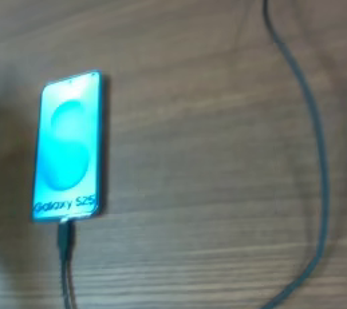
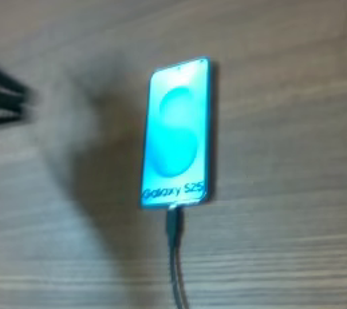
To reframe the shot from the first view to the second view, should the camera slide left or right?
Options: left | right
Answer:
left
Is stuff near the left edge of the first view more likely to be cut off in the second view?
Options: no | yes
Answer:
no
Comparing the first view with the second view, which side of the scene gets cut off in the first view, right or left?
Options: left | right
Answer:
left
